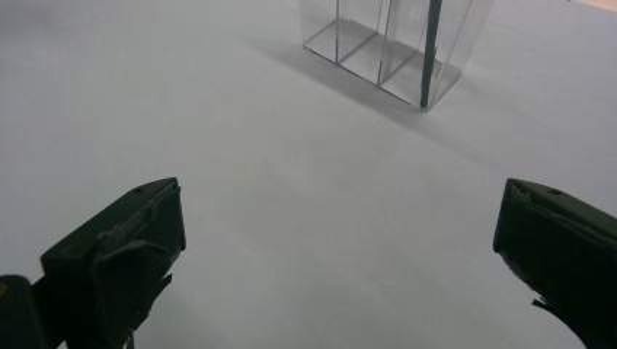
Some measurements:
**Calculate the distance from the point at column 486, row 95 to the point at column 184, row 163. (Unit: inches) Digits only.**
9.1

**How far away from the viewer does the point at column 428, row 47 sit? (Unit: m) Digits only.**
0.191

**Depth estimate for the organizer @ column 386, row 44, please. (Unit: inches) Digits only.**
8.3

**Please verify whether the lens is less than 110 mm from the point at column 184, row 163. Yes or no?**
No.

